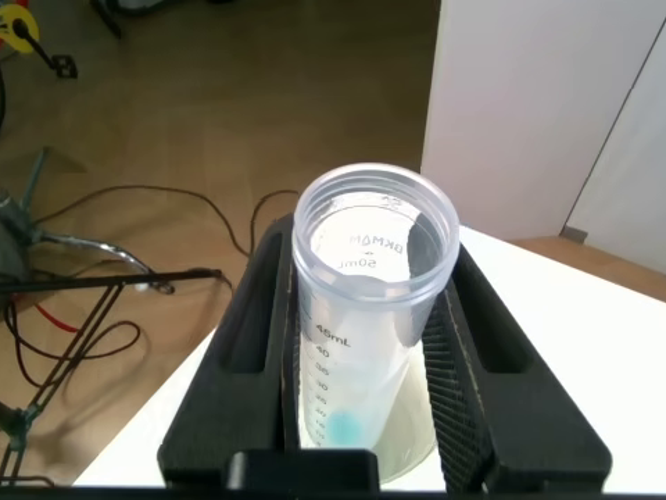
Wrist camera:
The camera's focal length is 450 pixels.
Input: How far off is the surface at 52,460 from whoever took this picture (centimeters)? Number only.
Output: 97.5
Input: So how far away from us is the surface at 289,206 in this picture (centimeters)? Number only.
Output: 143.0
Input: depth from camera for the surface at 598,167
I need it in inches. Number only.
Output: 41.0
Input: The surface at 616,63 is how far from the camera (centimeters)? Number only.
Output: 87.4
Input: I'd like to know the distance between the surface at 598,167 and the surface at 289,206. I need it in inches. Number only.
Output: 33.1
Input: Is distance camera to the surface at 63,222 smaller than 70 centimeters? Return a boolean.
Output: False
